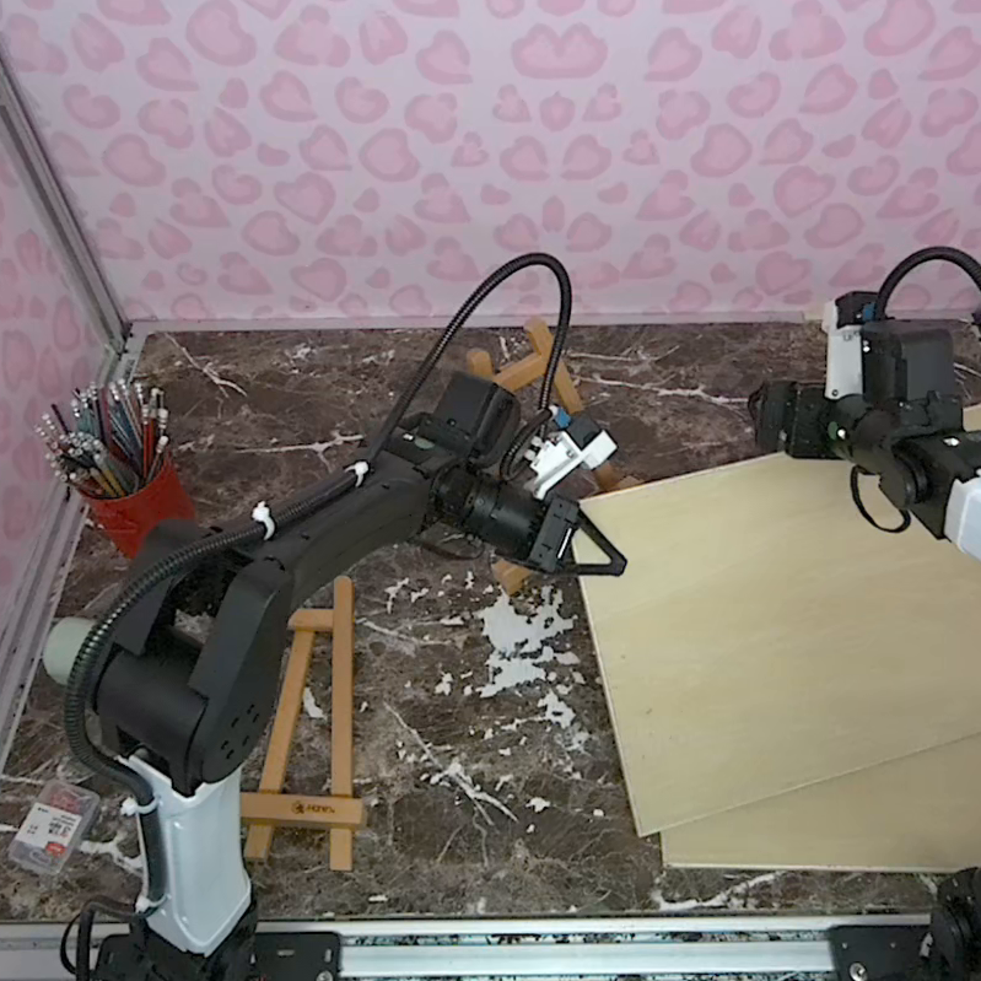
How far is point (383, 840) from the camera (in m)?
0.82
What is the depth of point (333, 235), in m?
1.17
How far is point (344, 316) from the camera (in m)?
1.28
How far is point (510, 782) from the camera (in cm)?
85.9
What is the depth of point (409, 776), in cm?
86.2
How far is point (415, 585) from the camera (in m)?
0.99
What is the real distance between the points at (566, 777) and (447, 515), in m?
0.32
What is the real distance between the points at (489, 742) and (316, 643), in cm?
20.5
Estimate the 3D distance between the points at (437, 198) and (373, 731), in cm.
61.8
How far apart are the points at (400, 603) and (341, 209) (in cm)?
49.1
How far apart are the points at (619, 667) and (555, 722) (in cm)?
11.0
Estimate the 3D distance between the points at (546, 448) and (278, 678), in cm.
35.5
